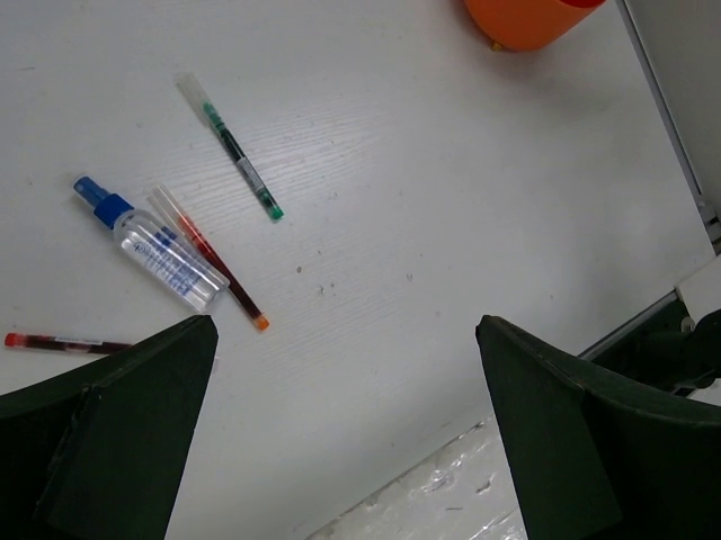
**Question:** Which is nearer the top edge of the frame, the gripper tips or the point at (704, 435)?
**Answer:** The gripper tips.

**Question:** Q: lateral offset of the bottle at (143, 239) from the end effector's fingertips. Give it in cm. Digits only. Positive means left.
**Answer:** 15.5

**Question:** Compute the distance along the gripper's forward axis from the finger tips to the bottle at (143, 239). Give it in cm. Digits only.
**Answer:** 14.3

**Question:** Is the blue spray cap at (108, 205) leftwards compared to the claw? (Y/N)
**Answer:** Y.

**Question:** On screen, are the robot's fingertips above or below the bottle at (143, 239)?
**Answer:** Below.

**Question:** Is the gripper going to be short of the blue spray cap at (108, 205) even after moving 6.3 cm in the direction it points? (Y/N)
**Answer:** Y.

